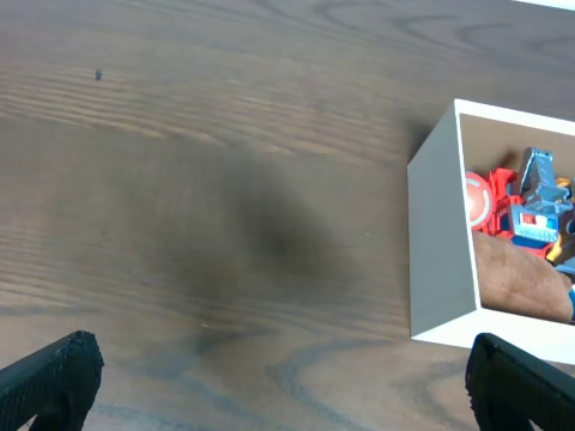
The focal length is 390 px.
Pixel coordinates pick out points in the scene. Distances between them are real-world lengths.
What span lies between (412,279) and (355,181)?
11.5cm

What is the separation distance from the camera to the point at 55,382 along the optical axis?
0.256ft

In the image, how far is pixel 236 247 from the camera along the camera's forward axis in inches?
14.00

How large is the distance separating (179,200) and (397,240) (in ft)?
0.703

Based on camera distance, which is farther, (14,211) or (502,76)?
(502,76)

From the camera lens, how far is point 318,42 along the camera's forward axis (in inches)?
19.59

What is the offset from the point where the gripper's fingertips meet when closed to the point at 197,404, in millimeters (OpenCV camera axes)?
(-66, 110, 198)

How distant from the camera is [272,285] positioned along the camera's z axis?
1.130ft

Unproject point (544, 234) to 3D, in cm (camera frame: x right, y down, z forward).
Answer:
(20.9, 1.5, 32.0)

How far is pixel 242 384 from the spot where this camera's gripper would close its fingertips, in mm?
234

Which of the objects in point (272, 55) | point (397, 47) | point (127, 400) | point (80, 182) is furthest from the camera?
point (397, 47)

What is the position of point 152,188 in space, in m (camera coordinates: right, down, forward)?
(-0.130, -0.026, 0.371)

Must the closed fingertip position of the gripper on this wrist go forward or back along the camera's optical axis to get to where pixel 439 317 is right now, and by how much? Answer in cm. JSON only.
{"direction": "forward", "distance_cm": 20.1}

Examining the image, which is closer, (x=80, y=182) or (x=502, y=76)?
(x=80, y=182)

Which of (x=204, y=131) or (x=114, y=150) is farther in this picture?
(x=204, y=131)

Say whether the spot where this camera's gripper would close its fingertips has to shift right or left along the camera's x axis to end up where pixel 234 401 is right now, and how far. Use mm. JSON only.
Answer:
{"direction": "left", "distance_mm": 38}

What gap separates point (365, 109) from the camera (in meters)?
0.455

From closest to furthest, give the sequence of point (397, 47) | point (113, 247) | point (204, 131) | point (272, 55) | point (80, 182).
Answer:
1. point (113, 247)
2. point (80, 182)
3. point (204, 131)
4. point (272, 55)
5. point (397, 47)

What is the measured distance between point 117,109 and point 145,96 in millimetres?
33

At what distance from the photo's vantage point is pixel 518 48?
0.549 metres

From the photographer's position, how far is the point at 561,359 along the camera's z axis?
337 millimetres

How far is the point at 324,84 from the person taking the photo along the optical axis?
464 millimetres

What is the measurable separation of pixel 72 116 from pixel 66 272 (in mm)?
171

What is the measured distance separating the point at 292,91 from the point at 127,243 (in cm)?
25.1

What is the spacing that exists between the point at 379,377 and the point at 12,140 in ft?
1.334

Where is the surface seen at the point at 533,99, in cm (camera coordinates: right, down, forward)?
(31.6, -14.9, 50.3)

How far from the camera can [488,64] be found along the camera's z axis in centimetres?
52.4
